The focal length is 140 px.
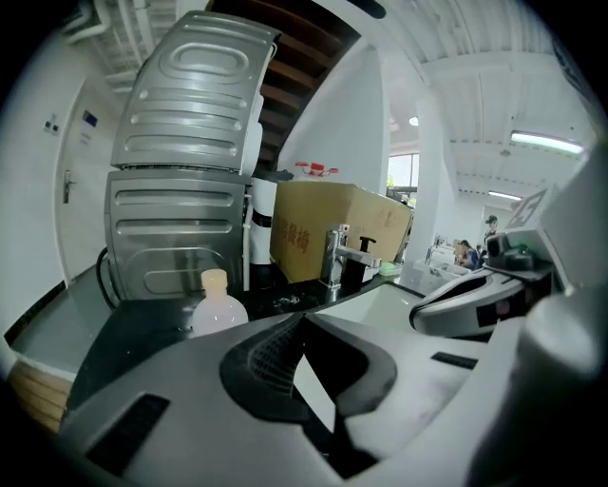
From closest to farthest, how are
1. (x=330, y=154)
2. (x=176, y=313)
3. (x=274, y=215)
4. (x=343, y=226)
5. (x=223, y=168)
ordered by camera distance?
(x=176, y=313), (x=343, y=226), (x=223, y=168), (x=274, y=215), (x=330, y=154)

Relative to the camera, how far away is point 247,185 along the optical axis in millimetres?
487

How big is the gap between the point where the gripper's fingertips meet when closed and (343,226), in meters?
0.264

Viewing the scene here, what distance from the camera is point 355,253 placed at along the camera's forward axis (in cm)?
30.5

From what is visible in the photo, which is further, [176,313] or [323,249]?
[323,249]

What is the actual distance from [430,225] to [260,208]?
165.7 cm

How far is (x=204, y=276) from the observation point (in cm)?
14.8

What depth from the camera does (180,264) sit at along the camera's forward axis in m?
0.408

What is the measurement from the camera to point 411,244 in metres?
1.359

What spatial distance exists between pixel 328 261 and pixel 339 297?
0.095 meters

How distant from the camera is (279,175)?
1.168 m

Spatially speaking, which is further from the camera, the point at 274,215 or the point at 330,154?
the point at 330,154

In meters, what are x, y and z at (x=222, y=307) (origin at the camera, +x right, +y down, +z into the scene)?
(-0.101, 0.081, 0.158)

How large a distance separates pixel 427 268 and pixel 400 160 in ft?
13.943

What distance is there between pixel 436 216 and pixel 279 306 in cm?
168.6

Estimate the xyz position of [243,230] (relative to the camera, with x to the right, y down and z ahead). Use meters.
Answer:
(-0.229, -0.048, 0.524)

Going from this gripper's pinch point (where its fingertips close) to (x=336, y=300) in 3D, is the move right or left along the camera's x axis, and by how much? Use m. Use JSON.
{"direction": "right", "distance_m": 0.069}

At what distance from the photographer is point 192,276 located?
43.8cm

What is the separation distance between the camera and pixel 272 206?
116.2 cm

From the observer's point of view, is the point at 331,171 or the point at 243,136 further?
the point at 331,171

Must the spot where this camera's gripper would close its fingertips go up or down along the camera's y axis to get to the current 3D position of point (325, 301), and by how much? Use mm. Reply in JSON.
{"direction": "down", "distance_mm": 79}

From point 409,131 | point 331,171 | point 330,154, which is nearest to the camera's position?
point 331,171

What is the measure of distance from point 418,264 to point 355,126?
118.9 cm

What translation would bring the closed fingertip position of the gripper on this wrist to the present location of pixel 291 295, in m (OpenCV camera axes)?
(-0.036, 0.065, 0.205)

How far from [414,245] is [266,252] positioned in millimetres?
1537

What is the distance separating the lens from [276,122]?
1.386 m

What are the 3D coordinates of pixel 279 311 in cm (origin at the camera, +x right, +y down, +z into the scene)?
(-4.6, 13.1, 25.8)
